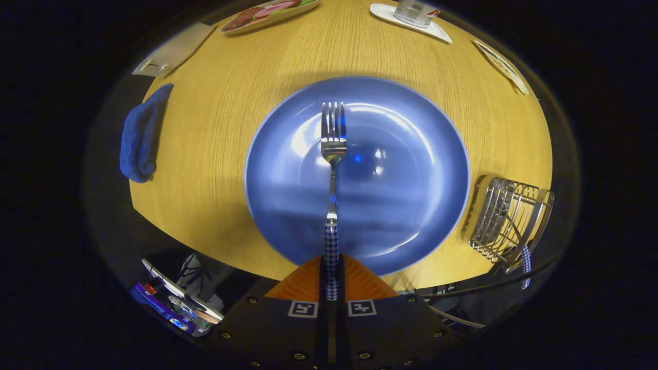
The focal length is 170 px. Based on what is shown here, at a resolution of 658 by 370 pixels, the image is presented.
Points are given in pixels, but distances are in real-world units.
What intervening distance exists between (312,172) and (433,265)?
8.34 inches

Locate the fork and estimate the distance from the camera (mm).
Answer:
[333,154], 140 mm

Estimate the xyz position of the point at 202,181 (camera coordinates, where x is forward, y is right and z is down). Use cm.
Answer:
(17.5, -17.3, -1.6)

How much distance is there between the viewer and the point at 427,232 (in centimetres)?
15.2

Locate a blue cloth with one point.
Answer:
(142, 136)

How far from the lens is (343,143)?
138mm

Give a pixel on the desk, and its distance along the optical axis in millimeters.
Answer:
(216, 128), 157 millimeters

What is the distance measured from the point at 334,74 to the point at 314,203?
15.7 centimetres

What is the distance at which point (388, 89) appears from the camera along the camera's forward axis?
11.7cm

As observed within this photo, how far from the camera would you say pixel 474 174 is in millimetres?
153

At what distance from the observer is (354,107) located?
13.6cm

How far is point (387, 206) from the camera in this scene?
0.161 metres

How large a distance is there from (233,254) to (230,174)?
0.426ft

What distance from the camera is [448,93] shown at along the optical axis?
131 mm

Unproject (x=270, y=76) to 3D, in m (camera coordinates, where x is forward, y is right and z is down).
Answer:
(0.138, -0.071, -0.150)

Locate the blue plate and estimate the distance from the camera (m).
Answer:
[411,205], 0.158 m

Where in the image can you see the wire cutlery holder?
(507, 221)

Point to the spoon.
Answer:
(525, 264)

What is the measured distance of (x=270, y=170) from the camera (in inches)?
5.76

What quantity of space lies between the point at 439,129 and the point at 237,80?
240mm

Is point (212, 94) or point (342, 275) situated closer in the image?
point (342, 275)

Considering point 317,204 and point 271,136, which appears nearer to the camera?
point 271,136

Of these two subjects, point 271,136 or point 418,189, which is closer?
point 271,136
